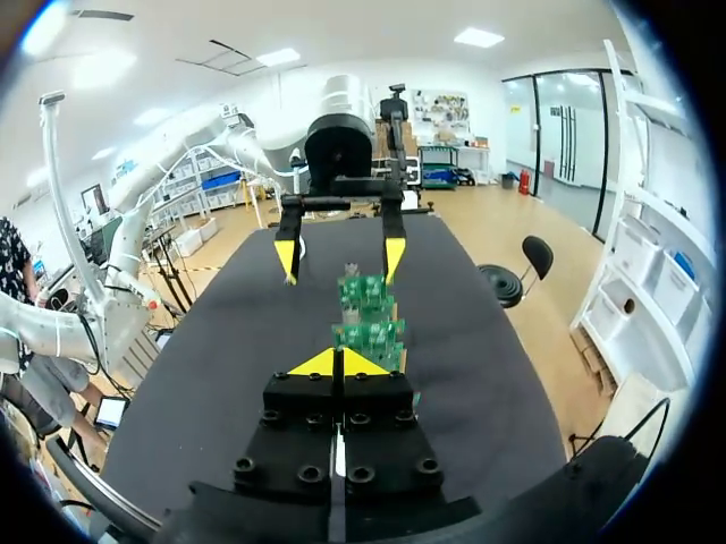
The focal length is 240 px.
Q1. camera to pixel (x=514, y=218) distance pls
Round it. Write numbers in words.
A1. Two hundred forty-one centimetres

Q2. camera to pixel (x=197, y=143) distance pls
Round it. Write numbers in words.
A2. Fifty-three centimetres

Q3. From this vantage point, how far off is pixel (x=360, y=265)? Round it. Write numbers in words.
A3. Fifty-seven centimetres

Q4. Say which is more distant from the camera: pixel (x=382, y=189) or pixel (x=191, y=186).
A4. Pixel (x=191, y=186)

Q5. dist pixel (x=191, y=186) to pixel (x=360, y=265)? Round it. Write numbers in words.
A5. Five hundred sixteen centimetres

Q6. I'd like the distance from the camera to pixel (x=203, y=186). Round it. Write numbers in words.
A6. Three hundred ninety-eight centimetres

